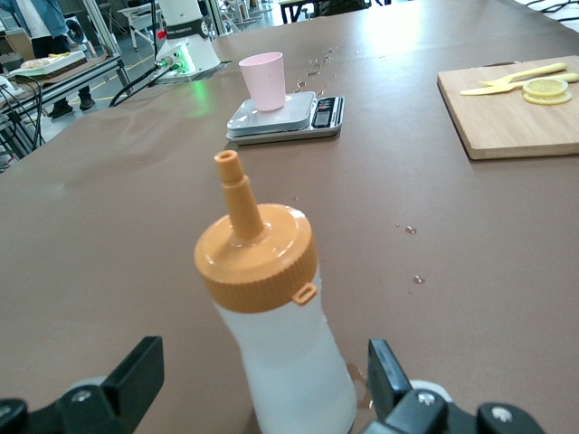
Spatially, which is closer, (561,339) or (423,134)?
(561,339)

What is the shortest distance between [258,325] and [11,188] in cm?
72.3

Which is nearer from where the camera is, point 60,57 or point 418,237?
point 418,237

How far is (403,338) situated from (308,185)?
0.253 meters

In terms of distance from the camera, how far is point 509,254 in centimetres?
32.0

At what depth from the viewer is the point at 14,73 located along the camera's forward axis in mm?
1557

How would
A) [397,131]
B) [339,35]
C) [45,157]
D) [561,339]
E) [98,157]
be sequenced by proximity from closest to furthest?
[561,339] → [397,131] → [98,157] → [45,157] → [339,35]

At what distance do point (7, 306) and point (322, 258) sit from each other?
1.163 ft

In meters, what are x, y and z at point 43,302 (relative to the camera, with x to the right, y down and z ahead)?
(-0.273, 0.093, 0.382)

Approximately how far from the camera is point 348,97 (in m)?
0.712

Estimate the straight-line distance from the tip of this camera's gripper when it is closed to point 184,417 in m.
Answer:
0.142

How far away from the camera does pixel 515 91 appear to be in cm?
55.2

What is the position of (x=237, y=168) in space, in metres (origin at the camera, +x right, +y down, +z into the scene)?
(-0.020, -0.019, 0.132)

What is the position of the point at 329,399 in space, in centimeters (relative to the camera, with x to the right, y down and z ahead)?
(2.2, 10.4, 20.1)

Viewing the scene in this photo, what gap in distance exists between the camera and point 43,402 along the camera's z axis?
0.931 ft

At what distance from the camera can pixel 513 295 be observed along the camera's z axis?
28.6cm

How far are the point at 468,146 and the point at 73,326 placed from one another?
0.510 m

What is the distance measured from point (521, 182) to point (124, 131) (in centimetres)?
77.8

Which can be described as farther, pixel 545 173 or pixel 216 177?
pixel 216 177

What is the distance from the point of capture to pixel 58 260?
1.444 ft

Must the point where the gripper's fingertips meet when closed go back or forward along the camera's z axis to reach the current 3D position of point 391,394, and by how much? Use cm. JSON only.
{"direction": "back", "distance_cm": 5.0}

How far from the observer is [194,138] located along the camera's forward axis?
68.5cm

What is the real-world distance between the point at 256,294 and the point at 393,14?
1531mm

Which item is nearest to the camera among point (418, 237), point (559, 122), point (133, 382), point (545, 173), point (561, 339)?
point (133, 382)

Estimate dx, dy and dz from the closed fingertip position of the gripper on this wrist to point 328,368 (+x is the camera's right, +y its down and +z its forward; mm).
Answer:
(31, 22, 27)

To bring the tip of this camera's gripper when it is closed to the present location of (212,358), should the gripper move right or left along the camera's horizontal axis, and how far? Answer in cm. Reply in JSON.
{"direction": "left", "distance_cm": 5.5}

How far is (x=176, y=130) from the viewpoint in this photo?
73.5cm
